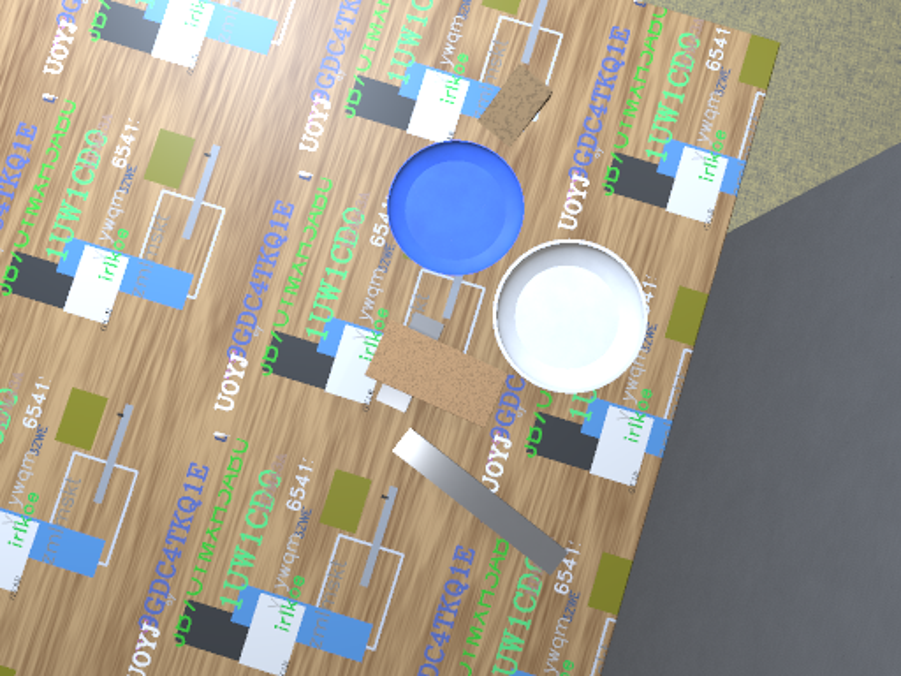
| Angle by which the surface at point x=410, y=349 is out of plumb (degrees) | 78 |
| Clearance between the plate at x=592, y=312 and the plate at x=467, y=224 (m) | 0.014 |
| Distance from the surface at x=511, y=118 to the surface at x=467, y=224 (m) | 0.130 |
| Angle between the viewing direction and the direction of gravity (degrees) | 3 |
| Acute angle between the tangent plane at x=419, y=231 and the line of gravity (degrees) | 88 |
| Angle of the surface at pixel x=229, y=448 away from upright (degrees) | 90 |
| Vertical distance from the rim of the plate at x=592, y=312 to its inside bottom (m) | 0.018 |
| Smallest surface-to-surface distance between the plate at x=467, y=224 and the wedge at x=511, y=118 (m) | 0.026 |
